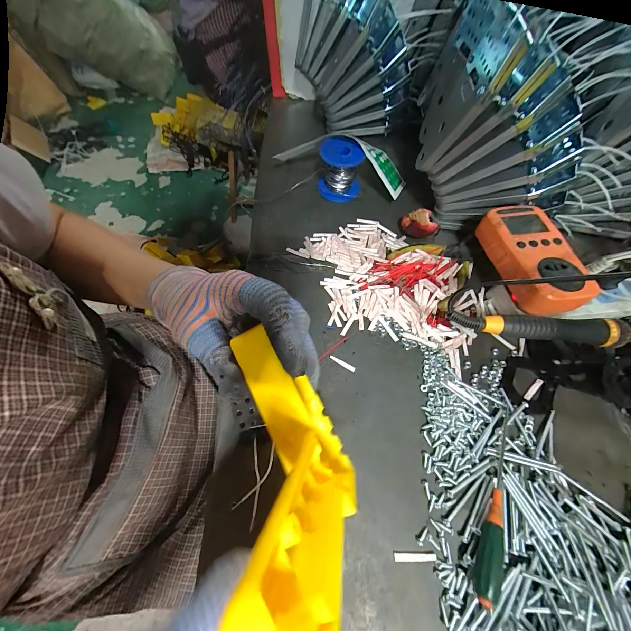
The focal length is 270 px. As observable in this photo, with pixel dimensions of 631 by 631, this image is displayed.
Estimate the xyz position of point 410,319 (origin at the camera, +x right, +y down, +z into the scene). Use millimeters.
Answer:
(108, 4, 307)

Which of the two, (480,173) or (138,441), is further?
(480,173)

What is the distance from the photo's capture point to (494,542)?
0.210 metres

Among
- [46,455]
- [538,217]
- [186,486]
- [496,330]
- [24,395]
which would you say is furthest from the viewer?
[186,486]

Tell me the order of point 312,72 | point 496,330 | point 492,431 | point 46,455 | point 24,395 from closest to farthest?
point 24,395
point 46,455
point 496,330
point 492,431
point 312,72

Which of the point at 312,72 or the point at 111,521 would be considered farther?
the point at 312,72

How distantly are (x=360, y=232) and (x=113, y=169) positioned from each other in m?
1.860

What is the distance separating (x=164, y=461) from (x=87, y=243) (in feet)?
0.797

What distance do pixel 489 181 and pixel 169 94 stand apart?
226.4 cm

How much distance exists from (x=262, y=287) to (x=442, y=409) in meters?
0.220

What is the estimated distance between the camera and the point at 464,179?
12.61 inches

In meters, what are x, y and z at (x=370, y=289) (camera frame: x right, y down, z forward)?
(0.066, -0.032, 0.324)

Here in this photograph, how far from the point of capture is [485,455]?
9.79 inches

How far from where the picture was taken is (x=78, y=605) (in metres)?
0.290

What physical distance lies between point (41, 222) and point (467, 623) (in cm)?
46.6

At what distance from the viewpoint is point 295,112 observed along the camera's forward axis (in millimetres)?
544

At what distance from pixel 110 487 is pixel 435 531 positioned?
29.9 cm

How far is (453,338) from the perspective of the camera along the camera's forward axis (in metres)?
0.297

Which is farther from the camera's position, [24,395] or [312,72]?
[312,72]

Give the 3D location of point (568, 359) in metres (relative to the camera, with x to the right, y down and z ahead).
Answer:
(0.275, 0.048, 0.292)

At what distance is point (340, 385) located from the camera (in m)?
0.278

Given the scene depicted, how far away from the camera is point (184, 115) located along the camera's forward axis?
4.780 ft

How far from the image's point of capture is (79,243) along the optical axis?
250mm
